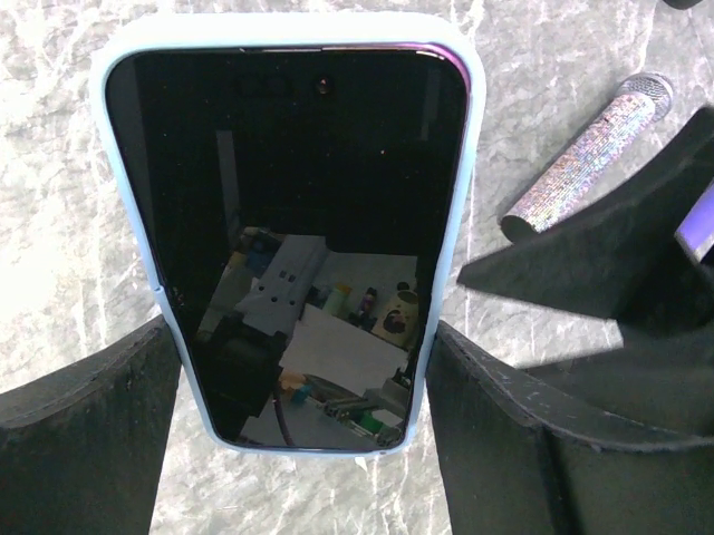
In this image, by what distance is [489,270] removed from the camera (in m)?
0.229

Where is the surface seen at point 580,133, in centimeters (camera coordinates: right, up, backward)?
(21.8, 13.2, -48.4)

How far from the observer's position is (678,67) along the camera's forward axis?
558mm

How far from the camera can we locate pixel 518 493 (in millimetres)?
78

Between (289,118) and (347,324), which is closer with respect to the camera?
(289,118)

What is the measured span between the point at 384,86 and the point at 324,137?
1.6cm

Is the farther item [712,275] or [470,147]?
[712,275]

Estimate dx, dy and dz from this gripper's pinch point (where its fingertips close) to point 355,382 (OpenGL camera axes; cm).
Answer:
(1.5, -1.8, -0.2)

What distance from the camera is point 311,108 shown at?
0.095 metres

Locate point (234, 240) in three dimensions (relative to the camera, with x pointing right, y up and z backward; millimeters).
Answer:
(-30, 7, -117)

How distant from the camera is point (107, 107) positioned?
90 mm

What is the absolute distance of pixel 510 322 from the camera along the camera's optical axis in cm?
44.0

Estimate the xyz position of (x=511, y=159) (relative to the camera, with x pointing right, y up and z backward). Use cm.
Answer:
(13.9, 9.7, -44.4)

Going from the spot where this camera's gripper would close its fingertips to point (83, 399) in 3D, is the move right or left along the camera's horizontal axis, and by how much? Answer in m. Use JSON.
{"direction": "left", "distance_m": 0.032}

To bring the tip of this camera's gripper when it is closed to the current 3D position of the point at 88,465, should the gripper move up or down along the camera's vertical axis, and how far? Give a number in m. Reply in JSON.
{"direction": "down", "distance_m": 0.017}

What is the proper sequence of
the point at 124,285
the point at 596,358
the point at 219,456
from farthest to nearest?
the point at 219,456, the point at 124,285, the point at 596,358

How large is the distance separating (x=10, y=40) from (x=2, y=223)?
0.109 meters

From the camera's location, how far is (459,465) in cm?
11.1

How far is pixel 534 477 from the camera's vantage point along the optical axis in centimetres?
7.2

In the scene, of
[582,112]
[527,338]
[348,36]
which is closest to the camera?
[348,36]

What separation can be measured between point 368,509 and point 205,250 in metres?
0.324

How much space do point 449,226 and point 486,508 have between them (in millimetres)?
58

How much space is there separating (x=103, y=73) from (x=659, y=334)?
0.216 m

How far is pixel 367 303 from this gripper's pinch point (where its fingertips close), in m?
0.028

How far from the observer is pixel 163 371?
0.394 feet

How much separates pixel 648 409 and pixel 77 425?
0.152 metres
